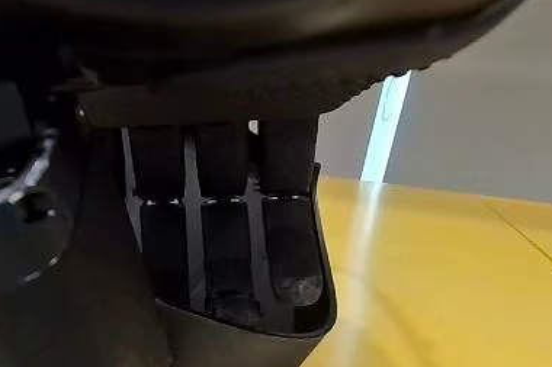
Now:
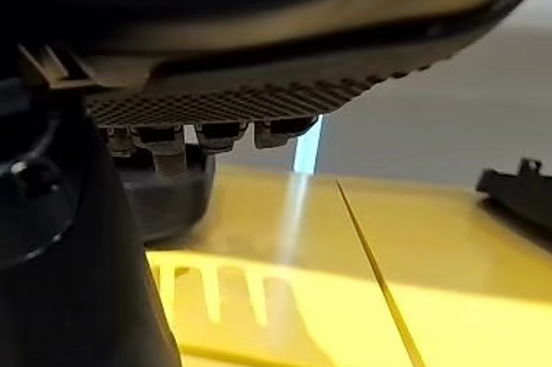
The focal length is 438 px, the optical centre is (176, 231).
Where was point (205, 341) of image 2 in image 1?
out of view
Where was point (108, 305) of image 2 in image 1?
on the gripper
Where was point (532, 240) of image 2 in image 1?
out of view
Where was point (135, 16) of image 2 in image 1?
on the gripper
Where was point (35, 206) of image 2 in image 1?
on the gripper
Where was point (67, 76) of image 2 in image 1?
on the gripper
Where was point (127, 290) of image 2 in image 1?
on the gripper
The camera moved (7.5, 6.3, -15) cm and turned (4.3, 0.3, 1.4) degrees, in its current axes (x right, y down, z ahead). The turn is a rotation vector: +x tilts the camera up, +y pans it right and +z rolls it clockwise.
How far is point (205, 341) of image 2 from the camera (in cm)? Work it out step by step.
Match in image 1: out of view, so can't triangulate
Estimated depth ~ 19.0 cm
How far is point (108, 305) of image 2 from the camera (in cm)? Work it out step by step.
Match in image 1: it moves with the camera, so can't triangulate
Estimated depth ~ 6.7 cm
